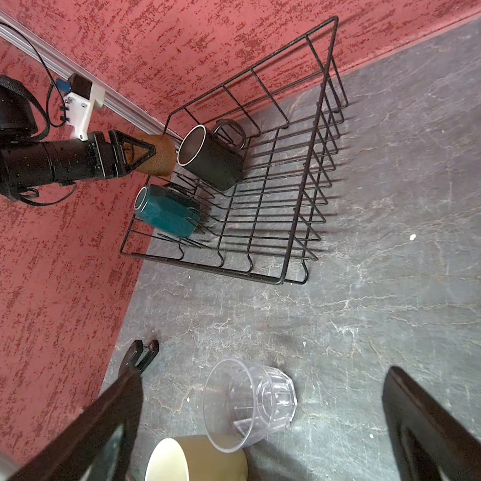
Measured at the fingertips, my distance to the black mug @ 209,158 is 444 mm.
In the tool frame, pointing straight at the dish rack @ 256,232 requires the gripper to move down.
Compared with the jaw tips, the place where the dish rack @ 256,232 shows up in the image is higher.
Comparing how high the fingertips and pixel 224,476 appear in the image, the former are higher.
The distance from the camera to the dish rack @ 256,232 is 499 mm.
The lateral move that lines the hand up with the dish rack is 7 mm to the left.
